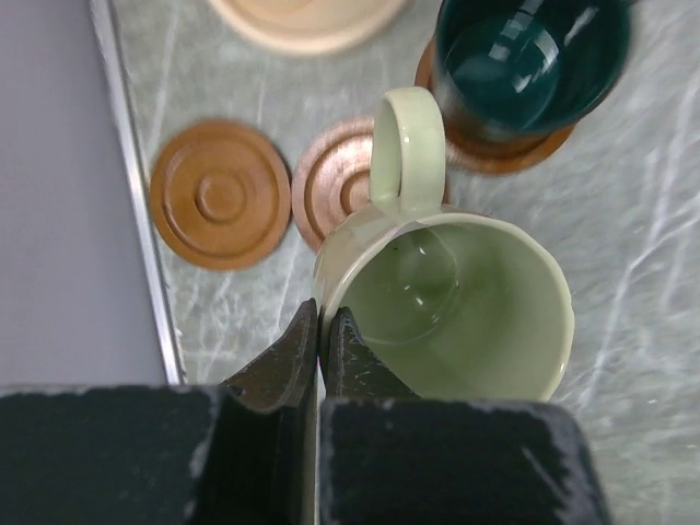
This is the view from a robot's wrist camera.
camera-to-point (43, 327) distance:
27.1 centimeters
camera proximity point (513, 431) vs point (648, 417):
Point (513, 431)
dist point (448, 374) to point (648, 417):
22.7 centimeters
front-most of point (448, 374), point (188, 329):
Point (448, 374)
